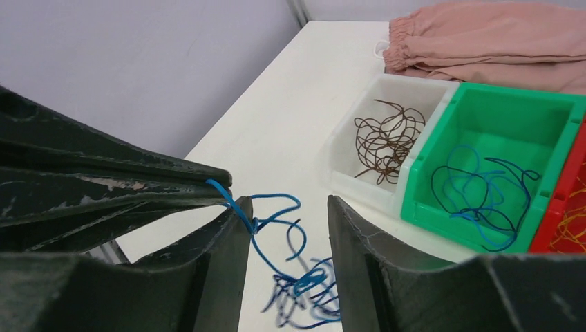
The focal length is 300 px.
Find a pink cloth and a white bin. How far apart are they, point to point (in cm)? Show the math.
Pink cloth: pixel (507, 44), depth ≈ 39.1 cm
White bin: pixel (421, 93), depth ≈ 41.0 cm
Difference in the image plane ≈ 12.2 cm
Depth difference = 41.0 - 39.1 = 1.9 cm
Total distance = √(difference in the image plane² + depth difference²) = √(12.2² + 1.9²) = 12.3 cm
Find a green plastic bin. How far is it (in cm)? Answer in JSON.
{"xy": [517, 124], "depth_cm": 35.6}
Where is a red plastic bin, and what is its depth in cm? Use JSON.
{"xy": [564, 203], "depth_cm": 24.9}
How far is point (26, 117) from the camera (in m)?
0.089
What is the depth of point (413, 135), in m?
0.436
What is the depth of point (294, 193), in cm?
48.0
